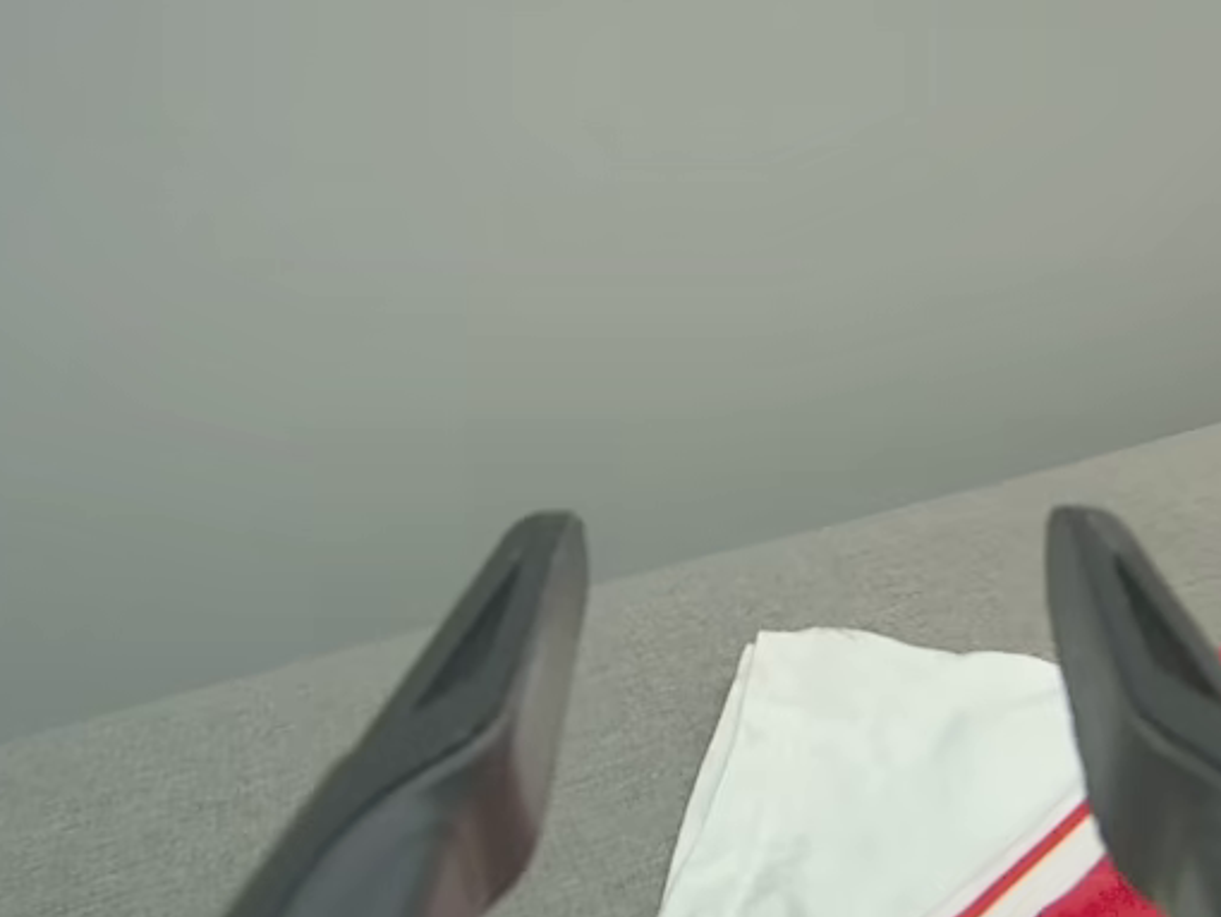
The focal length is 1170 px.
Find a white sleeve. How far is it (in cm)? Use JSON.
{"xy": [896, 767], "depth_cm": 31.0}
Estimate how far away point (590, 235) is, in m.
0.543
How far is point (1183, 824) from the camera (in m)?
0.078
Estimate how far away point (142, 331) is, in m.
0.499
